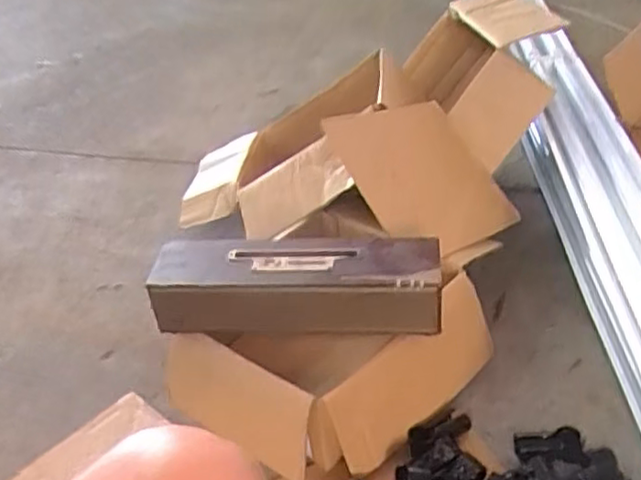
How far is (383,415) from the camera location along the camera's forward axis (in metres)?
0.86

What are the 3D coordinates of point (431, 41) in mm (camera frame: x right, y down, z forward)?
(245, -437, 1475)

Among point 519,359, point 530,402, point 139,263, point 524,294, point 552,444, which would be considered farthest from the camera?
point 139,263

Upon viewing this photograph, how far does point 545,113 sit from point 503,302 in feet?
1.26

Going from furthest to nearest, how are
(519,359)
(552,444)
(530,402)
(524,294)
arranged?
(524,294) → (519,359) → (530,402) → (552,444)

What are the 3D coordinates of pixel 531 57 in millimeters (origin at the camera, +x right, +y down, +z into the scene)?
(461, -399, 1461)

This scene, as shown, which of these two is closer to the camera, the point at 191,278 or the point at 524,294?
the point at 191,278

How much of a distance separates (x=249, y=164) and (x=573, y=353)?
854 mm

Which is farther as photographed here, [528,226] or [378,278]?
[528,226]

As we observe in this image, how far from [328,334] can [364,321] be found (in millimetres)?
56

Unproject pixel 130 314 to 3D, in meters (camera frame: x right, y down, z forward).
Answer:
(-0.349, 0.137, 1.228)

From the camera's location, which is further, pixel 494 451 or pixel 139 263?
pixel 139 263

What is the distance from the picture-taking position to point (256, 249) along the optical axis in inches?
36.85

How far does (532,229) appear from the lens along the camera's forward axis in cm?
129.3

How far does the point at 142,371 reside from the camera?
107.8 centimetres

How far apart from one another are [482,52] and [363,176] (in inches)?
24.27

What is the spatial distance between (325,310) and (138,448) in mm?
484

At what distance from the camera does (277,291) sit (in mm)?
879

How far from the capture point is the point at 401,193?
1155mm

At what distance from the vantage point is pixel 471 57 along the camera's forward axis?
155.9 centimetres

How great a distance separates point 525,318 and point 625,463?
0.35 metres

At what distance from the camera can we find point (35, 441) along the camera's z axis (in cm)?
96.6

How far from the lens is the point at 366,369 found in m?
0.83
